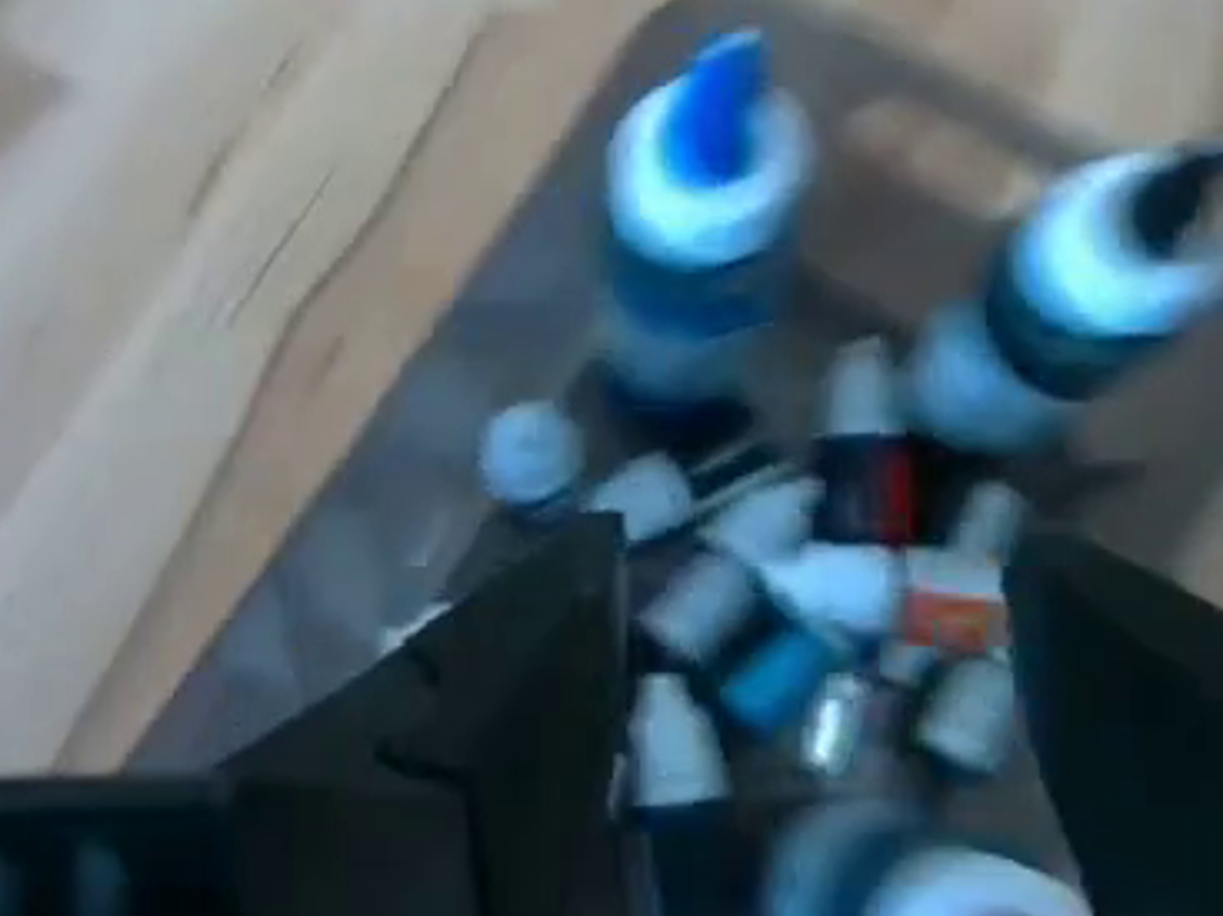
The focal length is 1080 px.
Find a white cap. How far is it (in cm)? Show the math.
Location: (531, 461)
Edges: (531, 401), (531, 504)
Span in the image = 504 − 401 = 103 px
Real span ≈ 2.3 cm
Distance = focal length × real span ÷ span in the image = 1080 × 2.3 ÷ 103 = 24.1 cm
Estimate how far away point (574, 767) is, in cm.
8.1
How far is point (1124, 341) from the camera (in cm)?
17.7
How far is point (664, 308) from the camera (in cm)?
18.6
